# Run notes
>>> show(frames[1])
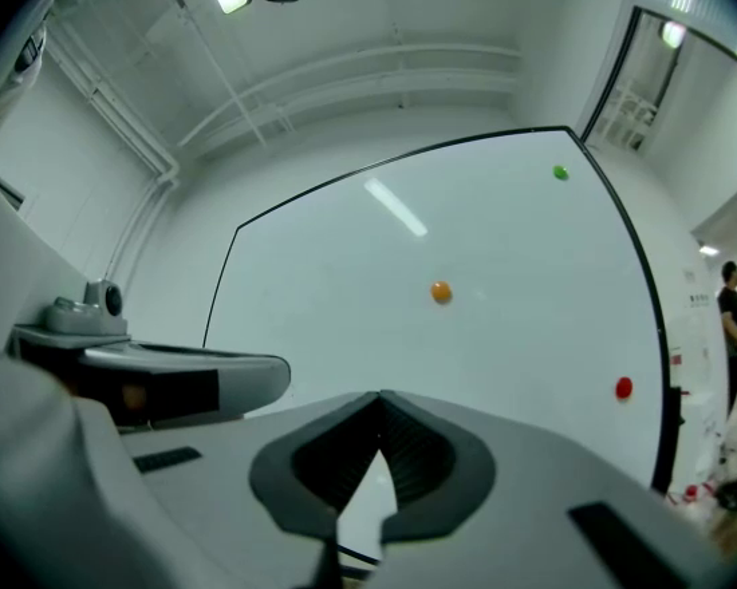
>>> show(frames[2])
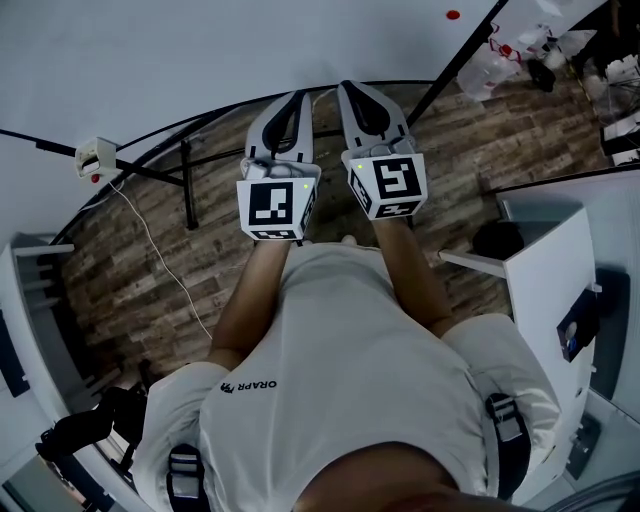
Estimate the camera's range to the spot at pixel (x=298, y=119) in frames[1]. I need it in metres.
1.76
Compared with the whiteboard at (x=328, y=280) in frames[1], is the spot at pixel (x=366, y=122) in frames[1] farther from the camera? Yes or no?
Yes.
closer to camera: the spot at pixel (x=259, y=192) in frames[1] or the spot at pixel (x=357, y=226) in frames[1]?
spot at pixel (x=357, y=226) in frames[1]
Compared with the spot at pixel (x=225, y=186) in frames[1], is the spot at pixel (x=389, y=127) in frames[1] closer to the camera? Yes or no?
Yes.
